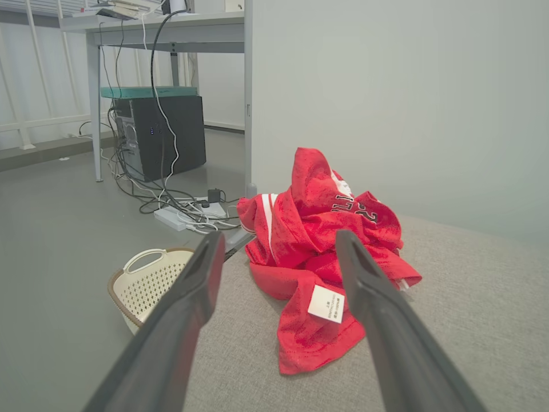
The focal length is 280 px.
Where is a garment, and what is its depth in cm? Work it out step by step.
Position in the image: (315, 246)
Endpoints: (291, 178), (358, 342)
Span in pixels = sqrt((358 - 291)^2 + (342 - 178)^2) = 177 px
Real span ≈ 18.6 cm
Depth = focal length * real span / span in pixels = 280 * 18.6 / 177 = 29.4 cm
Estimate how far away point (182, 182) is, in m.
1.760
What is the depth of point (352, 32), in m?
0.701
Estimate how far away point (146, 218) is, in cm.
128.8
